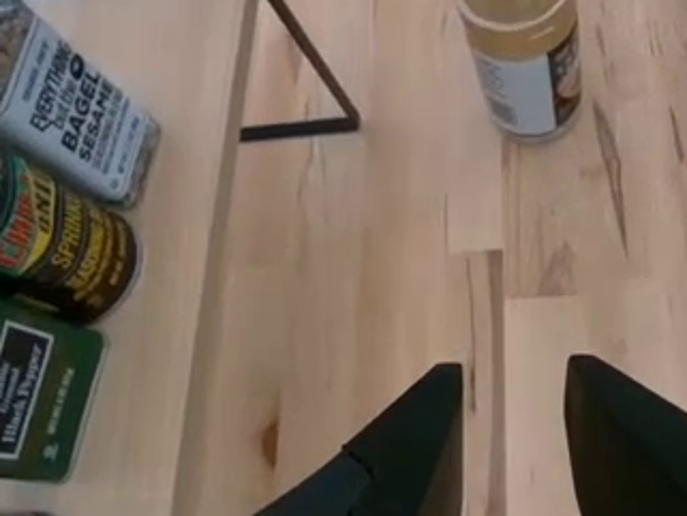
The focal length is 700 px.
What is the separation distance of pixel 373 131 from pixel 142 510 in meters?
0.280

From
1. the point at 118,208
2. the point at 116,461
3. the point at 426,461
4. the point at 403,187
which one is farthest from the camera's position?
the point at 403,187

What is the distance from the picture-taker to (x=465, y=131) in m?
0.435

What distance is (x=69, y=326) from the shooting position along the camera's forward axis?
0.272 meters

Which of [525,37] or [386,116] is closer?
[525,37]

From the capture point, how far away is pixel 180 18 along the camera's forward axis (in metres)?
0.337

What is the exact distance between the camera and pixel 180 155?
0.310 m

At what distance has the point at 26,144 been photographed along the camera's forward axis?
10.10 inches

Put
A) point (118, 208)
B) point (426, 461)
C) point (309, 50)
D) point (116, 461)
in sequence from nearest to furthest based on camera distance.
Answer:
1. point (426, 461)
2. point (116, 461)
3. point (118, 208)
4. point (309, 50)

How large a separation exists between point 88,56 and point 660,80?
0.314 m

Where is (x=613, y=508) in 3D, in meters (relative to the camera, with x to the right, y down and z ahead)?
(0.033, 0.031, 0.080)

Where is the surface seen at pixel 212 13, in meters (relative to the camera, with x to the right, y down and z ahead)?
(-0.058, -0.111, 0.332)

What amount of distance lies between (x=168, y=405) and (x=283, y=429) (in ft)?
0.485

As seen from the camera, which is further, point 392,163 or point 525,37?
point 392,163

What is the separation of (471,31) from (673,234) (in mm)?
158

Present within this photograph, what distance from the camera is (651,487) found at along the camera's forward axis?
0.067 meters

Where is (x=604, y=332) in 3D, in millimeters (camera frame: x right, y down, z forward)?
(142, 41, 361)

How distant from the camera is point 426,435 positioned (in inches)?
3.09

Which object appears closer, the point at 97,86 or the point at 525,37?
the point at 97,86

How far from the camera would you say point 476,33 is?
1.100 feet

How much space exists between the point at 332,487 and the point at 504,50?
30.6cm

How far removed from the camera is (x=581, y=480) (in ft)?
0.305

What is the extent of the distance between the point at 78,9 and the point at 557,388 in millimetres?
308
